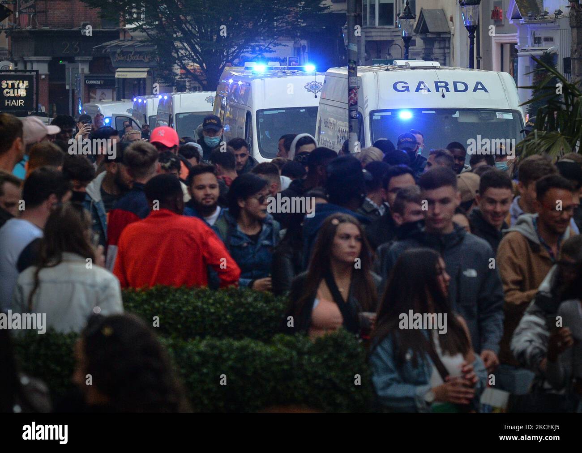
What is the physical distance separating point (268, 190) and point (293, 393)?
20.4 ft

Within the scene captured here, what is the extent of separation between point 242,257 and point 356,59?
13.5m

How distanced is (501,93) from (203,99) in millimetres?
21322

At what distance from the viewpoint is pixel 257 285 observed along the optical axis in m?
13.1

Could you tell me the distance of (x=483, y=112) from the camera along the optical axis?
88.1ft

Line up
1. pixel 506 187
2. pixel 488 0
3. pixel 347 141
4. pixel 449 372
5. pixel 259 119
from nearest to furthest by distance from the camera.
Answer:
pixel 449 372 < pixel 506 187 < pixel 347 141 < pixel 259 119 < pixel 488 0

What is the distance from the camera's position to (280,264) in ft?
42.1

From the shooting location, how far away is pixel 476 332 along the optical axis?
11048mm

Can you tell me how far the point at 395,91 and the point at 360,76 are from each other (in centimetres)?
107

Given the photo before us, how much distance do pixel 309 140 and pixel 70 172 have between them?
744 cm

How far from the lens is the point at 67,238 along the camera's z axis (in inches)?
371

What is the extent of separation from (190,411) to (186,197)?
34.6 ft

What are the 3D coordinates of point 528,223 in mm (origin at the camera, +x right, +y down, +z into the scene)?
(1438, -18, 12117)

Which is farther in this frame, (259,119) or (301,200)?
(259,119)

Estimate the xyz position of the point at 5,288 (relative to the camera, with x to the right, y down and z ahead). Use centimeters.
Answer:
(-154, 33, 1080)

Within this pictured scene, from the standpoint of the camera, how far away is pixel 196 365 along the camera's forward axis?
9520mm

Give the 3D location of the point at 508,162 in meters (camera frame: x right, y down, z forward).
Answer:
(2.56, -0.76, 23.56)

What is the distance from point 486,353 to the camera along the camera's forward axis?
418 inches

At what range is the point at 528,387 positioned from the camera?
11224 millimetres

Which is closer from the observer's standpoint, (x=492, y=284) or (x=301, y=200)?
(x=492, y=284)

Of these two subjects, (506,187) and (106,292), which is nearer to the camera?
(106,292)

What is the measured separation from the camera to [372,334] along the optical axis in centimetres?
957

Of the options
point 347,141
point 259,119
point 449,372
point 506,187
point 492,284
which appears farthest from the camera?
point 259,119
